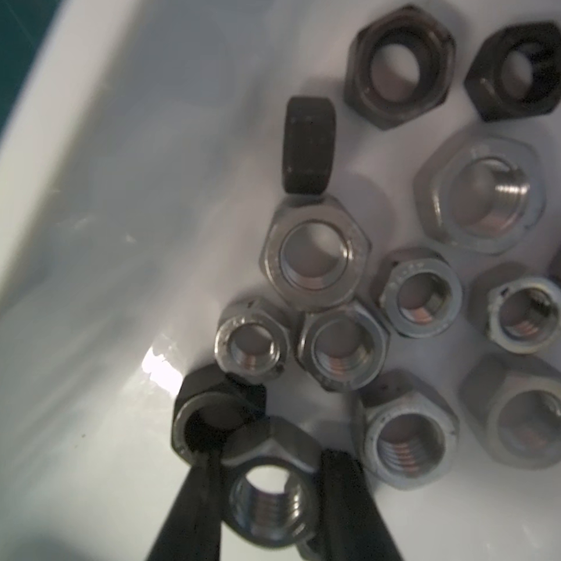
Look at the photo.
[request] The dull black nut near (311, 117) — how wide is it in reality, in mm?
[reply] 11 mm
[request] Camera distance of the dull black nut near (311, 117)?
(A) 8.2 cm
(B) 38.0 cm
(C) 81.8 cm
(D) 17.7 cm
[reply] (A)
